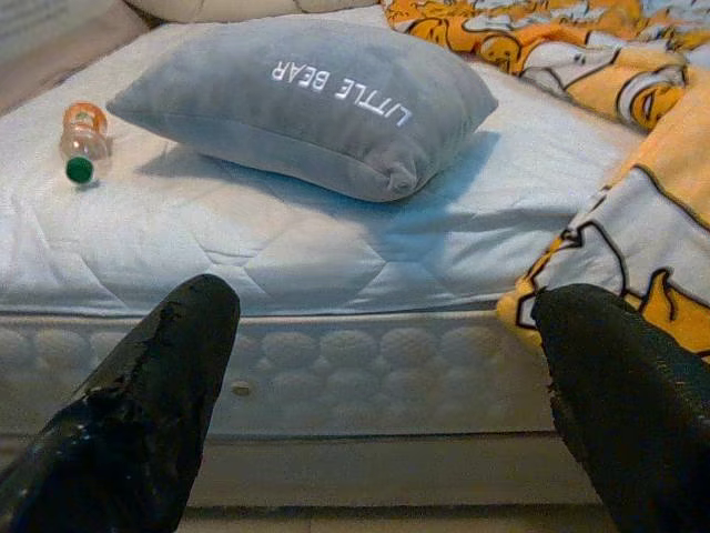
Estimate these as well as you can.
Please report the distance between the lens and the point at <377, 396>. Reply in plain English.
It's 570 millimeters away.
Is the point at <648, 101> nearer the camera than the point at <241, 86> is? Answer yes or no.
no
Give the depth of the point at <545, 329> relative to the camera. Reply in plain English.
Close to 98 millimeters.
Compute the norm of the vector from the point at <142, 185> to the point at <670, 345>. Reply in plain English.
Approximately 595 millimeters.
Does the point at <670, 345> fall at a range of less than 170 millimeters from the camera? Answer yes or no.
yes
